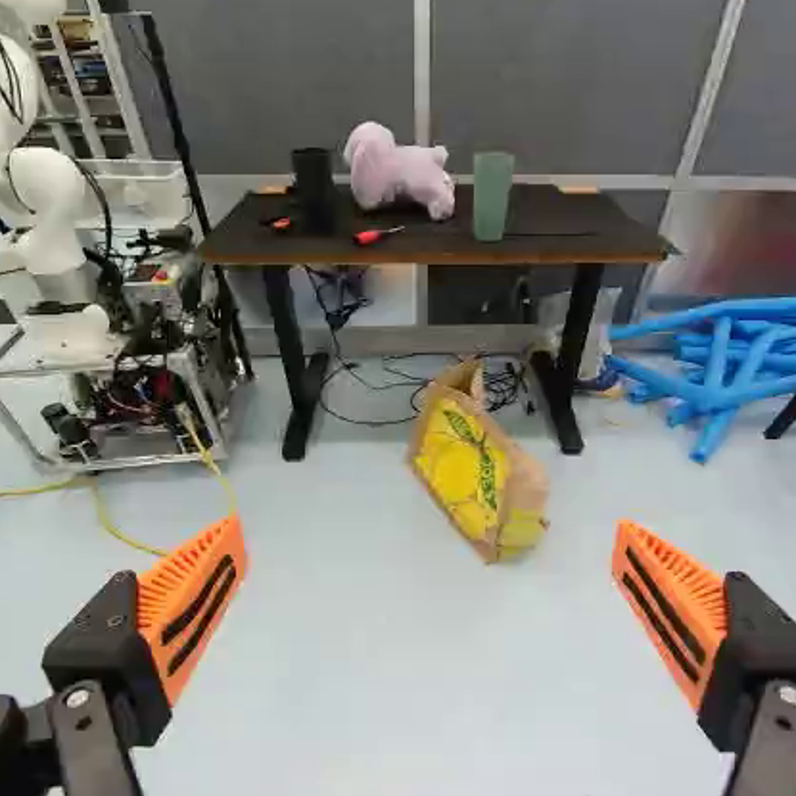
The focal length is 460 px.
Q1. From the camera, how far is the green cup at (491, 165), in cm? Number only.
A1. 95.4

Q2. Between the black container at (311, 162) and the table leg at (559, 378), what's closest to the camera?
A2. black container

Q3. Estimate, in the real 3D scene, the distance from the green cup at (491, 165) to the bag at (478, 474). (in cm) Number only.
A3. 69.1

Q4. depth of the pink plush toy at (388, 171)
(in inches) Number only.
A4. 43.8

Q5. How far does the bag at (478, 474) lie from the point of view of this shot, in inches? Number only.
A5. 45.7

